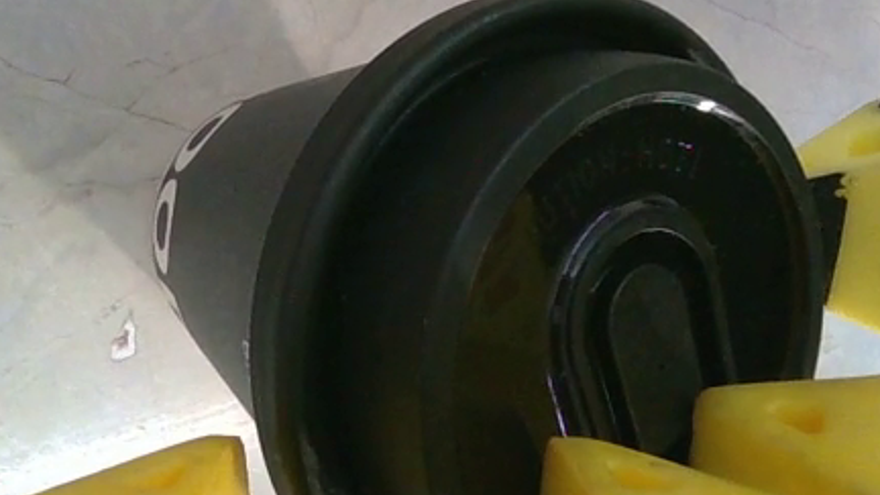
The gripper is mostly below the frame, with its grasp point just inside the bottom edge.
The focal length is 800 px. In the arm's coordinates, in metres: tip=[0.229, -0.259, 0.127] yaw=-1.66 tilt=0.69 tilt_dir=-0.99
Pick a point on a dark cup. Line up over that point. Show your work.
Dark cup: at (489, 241)
Where the gripper would land: (396, 480)
Offset right in the image ≈ 0.004 m
Offset up in the image ≈ 0.029 m
Image right, in the arm's axes = (cos(yaw), sin(yaw)) = (cos(-1.66), sin(-1.66)) = (-0.089, -0.996)
Image up, in the arm's axes = (-sin(yaw), cos(yaw)) = (0.996, -0.089)
Move = offset right × image right + offset up × image up = 0.004 × (-0.089, -0.996) + 0.029 × (0.996, -0.089) = (0.029, -0.007) m
Target = tip + move = (0.229, -0.259) + (0.029, -0.007) = (0.258, -0.266) m
Length of the move = √(0.029² + (-0.007)²) = 0.030 m
Lined up already (within 0.02 m)? 0.030 ≥ 0.02, so no
